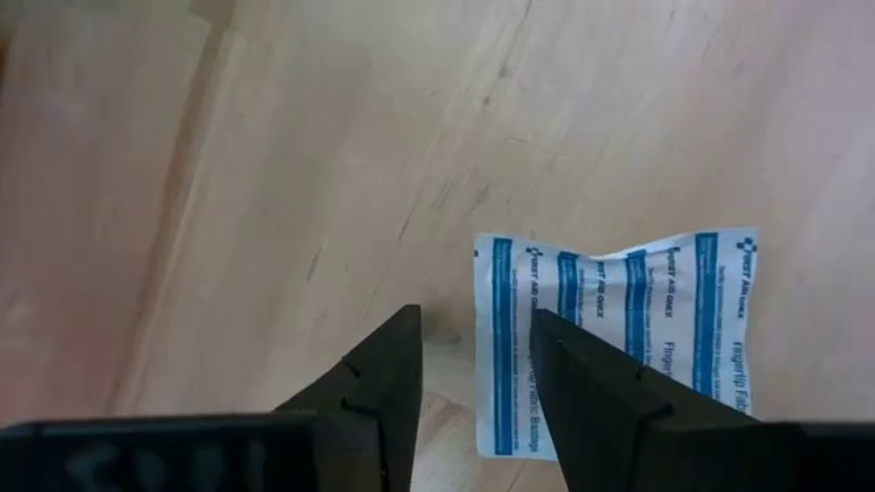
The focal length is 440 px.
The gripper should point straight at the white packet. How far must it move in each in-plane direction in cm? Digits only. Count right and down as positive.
4.1, -1.0
